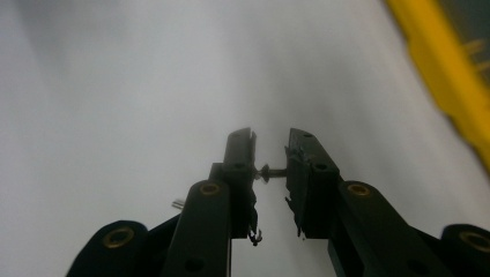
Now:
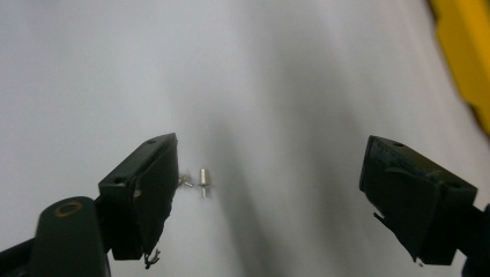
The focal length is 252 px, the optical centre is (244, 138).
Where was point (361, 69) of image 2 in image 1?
[340, 92]
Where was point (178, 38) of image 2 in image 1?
[174, 81]
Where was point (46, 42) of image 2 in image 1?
[67, 96]
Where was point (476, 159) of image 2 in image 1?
[460, 167]
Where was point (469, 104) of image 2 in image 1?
[448, 115]
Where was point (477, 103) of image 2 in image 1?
[454, 114]
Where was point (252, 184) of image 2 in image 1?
hidden
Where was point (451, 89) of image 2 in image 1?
[428, 102]
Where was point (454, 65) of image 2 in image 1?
[428, 80]
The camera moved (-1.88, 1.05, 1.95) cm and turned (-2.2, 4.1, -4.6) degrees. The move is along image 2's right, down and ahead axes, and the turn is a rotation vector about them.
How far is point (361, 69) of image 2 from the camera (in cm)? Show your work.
Same point in image 1: (340, 92)
Lens distortion: small
Corrected for the turn = (340, 92) rotated by (2.2, -4.1, 4.6) degrees = (324, 90)
Disparity in x = 324 - 361 = -37 px
Pixels from centre = 324 - 244 = 80 px
Depth = (focal length × move right - pixels from centre × move ahead) / disparity = (252 × (-1.88) - 80 × 1.95) / (-37) = (-473.76 - 156) / (-37) = -629.76 / (-37) = 17.0 cm
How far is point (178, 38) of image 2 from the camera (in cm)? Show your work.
Same point in image 1: (174, 81)
Lens distortion: small
Corrected for the turn = (174, 81) rotated by (2.2, -4.1, 4.6) degrees = (159, 63)
Disparity in y = 63 - 38 = 25 px
Pixels from centre = 63 - 138 = -75 px
Depth = (focal length × move down - pixels from centre × move ahead) / disparity = (252 × 1.05 - (-75) × 1.95) / 25 = (264.6 - (-146.25)) / 25 = 410.85 / 25 = 16.4 cm
